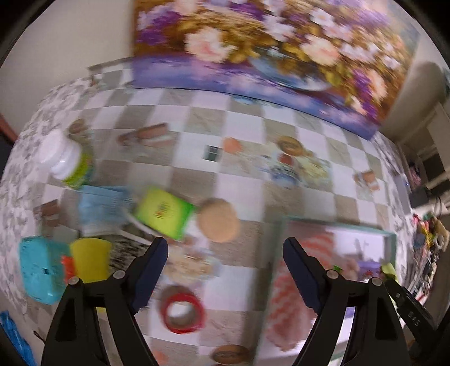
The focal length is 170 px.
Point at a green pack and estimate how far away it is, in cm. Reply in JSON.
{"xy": [163, 212], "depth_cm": 19.2}
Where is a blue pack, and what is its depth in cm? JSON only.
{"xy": [98, 205], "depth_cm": 18.2}
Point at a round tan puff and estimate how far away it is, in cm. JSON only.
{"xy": [218, 221], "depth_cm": 20.5}
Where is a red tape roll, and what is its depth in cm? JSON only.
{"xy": [183, 312], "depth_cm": 17.6}
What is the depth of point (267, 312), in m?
0.173
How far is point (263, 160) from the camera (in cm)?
25.7
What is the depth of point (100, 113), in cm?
25.9
